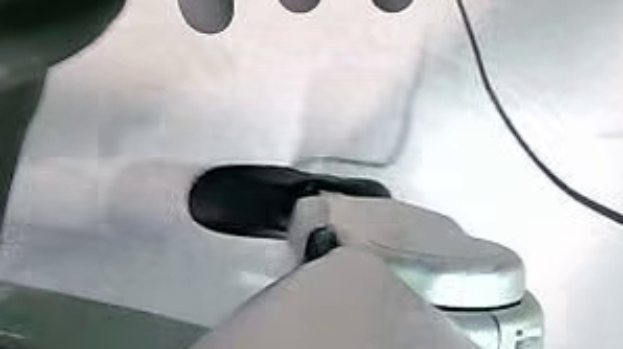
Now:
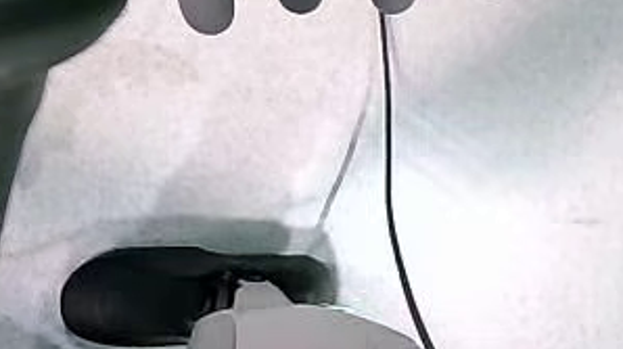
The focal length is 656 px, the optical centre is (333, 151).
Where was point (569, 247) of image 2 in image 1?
[598, 157]
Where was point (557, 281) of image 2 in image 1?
[588, 186]
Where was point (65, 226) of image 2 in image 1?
[181, 165]
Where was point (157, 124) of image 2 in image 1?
[244, 78]
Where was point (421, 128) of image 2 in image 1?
[462, 64]
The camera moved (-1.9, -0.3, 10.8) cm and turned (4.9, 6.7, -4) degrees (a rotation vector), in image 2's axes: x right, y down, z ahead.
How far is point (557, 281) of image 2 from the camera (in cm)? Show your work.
In image 1: (588, 186)
Lens distortion: small
With the camera's turn undone = (588, 186) rotated by (-4.9, -6.7, 4) degrees = (500, 255)
Shift in x = 500 - 557 = -57 px
Pixels from centre = 500 - 333 = 167 px
Depth = (focal length * move right - pixels from centre * move ahead) / shift = (656 * (-1.9) - 167 * 10.8) / (-57) = (-1246.4 - 1803.6) / (-57) = -3050 / (-57) = 53.5 cm
